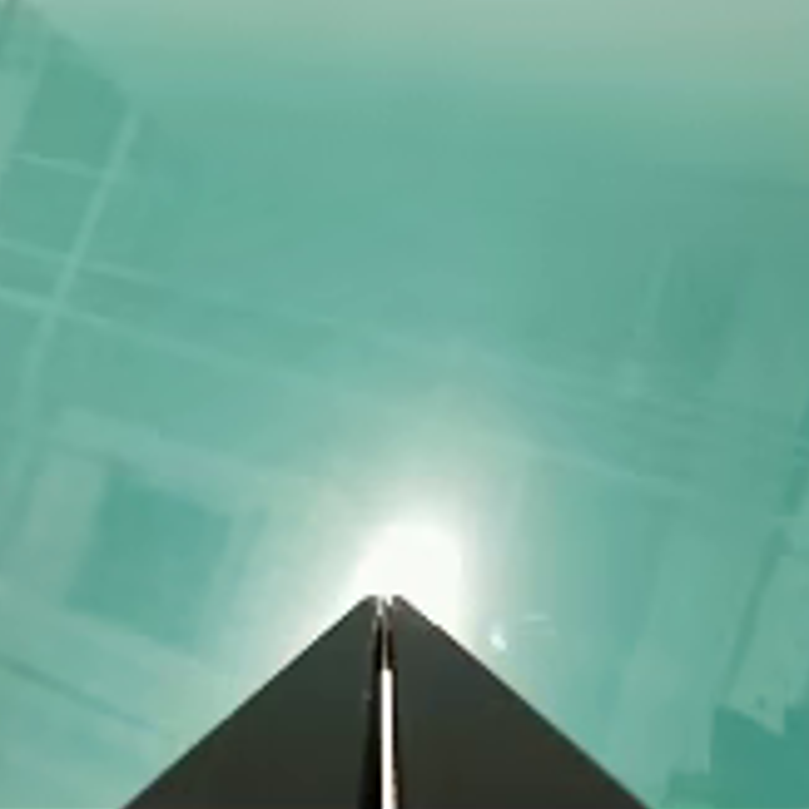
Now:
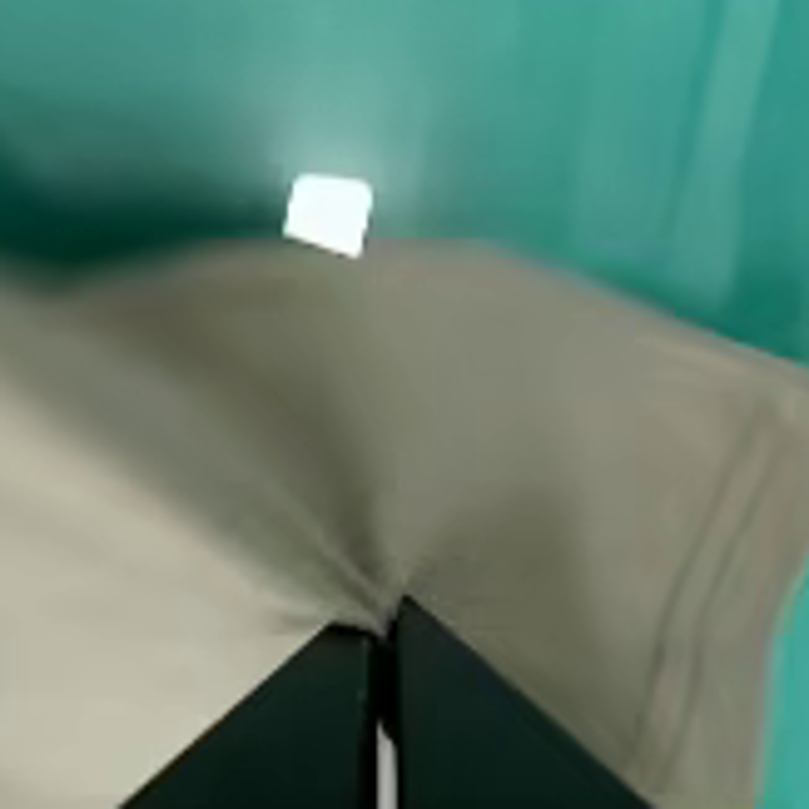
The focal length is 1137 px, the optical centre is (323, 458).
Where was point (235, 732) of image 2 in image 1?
on the gripper
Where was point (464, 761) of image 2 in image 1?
on the gripper
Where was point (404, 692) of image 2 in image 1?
on the gripper
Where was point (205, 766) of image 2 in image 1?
on the gripper
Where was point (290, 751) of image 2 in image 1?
on the gripper
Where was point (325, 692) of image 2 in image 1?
on the gripper
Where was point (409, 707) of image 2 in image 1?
on the gripper
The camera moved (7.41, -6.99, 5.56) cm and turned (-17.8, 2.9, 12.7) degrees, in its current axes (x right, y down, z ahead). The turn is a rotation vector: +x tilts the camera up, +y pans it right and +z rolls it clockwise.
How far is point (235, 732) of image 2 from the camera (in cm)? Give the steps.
In image 1: it moves with the camera, so can't triangulate
Depth by eye ≈ 12.0 cm
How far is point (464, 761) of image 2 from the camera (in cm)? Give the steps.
In image 1: it moves with the camera, so can't triangulate
Depth by eye ≈ 11.5 cm
